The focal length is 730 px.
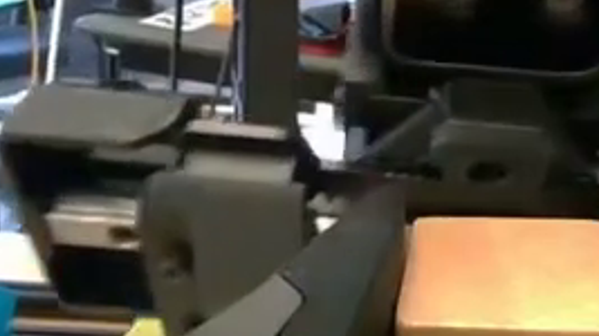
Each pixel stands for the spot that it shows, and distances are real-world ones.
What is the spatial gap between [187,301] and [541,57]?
3.30 inches

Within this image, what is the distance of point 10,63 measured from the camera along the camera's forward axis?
7.755 feet

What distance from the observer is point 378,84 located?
149mm

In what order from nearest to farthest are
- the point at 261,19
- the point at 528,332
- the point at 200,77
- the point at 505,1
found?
1. the point at 528,332
2. the point at 505,1
3. the point at 261,19
4. the point at 200,77

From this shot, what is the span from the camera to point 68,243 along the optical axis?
0.530 ft

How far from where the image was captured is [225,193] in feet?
0.437

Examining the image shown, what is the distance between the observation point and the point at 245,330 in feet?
0.221

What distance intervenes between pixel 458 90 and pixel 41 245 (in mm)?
91

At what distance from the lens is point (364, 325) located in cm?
7.4

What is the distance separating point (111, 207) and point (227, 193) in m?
0.034

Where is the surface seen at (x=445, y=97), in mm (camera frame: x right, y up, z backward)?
(30, 14, -145)

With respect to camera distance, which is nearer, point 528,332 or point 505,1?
point 528,332

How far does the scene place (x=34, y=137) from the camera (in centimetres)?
14.1

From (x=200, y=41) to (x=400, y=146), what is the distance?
78.3cm

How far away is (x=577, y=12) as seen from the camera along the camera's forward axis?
12.8 centimetres

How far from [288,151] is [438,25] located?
0.126 ft

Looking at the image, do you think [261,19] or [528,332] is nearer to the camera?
[528,332]

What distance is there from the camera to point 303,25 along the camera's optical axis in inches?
33.30

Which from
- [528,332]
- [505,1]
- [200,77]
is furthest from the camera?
[200,77]

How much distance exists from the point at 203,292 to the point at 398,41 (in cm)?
6.0

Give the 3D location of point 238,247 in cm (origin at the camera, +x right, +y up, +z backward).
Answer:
(-1.0, -1.4, -13.6)

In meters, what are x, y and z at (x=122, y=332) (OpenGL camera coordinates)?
(-0.125, -0.118, -0.570)

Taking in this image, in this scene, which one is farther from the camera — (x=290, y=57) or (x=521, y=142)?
(x=290, y=57)
